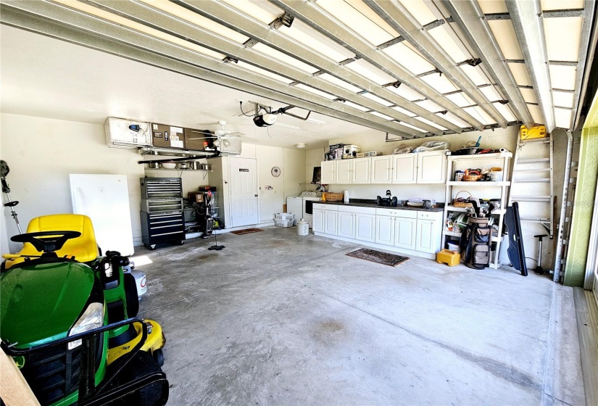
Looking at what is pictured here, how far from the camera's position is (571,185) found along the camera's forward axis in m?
3.40

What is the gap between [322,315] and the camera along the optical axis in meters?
2.60

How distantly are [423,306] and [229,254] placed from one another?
3.58 meters

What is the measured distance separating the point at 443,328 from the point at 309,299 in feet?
4.71

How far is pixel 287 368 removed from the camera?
6.11 feet

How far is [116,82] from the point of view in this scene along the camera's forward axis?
2664mm

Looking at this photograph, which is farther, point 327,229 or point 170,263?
point 327,229

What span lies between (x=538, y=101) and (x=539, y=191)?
224 cm

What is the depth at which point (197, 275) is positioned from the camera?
12.2 feet

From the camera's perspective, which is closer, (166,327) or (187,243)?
(166,327)

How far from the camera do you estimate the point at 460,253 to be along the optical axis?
14.2 feet

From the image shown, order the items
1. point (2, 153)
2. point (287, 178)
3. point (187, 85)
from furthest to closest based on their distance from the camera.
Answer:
point (287, 178) → point (2, 153) → point (187, 85)

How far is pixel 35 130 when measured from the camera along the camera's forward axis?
14.0 ft

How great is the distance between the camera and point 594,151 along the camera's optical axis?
3.04 meters

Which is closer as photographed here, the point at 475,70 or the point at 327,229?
the point at 475,70

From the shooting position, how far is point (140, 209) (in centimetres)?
557

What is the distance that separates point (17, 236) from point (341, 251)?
4478 mm

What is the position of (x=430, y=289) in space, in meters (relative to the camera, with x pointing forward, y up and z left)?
(3.19, -1.17, -1.79)

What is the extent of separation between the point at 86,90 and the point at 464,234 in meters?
6.04

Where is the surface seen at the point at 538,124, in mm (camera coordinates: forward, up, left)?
(3635, 1213, -3688)

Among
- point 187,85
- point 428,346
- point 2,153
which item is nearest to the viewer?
point 428,346

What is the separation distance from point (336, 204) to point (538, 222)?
3.65 meters

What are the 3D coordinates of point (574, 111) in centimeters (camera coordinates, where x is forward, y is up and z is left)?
(255, 99, -299)
